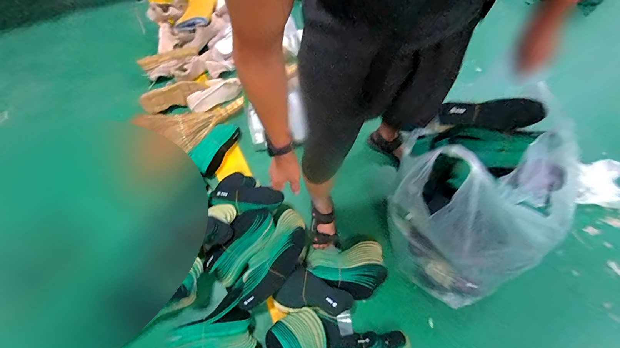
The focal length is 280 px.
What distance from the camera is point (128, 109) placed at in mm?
1972

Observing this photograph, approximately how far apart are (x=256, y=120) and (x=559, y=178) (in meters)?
1.13

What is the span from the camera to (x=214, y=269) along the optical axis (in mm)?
972

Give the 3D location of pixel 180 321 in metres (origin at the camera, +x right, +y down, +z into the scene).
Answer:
(-0.443, 0.507, 0.975)

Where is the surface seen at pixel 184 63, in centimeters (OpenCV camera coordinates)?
(-64.7, -57.0, 146.7)

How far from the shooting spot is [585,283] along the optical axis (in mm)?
1179

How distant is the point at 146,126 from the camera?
1.34 meters

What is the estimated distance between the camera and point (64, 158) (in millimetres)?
1767

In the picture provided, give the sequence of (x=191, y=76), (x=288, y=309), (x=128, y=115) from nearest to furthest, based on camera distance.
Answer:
1. (x=288, y=309)
2. (x=191, y=76)
3. (x=128, y=115)

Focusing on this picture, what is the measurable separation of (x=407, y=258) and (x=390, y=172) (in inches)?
14.20

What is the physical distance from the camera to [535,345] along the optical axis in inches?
42.41

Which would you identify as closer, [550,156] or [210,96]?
[550,156]

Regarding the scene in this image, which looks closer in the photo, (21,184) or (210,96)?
(210,96)

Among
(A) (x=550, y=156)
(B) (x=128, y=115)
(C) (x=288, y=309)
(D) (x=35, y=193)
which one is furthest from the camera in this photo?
(B) (x=128, y=115)

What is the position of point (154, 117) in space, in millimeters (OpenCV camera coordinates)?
(-736, -267, 1350)

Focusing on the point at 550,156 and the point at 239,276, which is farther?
the point at 239,276

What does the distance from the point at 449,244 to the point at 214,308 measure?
810 millimetres

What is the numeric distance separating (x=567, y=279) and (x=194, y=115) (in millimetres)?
1787

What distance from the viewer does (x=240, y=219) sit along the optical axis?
102.3cm

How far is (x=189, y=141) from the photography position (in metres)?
1.30

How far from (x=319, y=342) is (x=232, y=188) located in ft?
1.98

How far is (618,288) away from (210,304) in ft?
5.25

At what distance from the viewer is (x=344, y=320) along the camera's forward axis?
37.84 inches
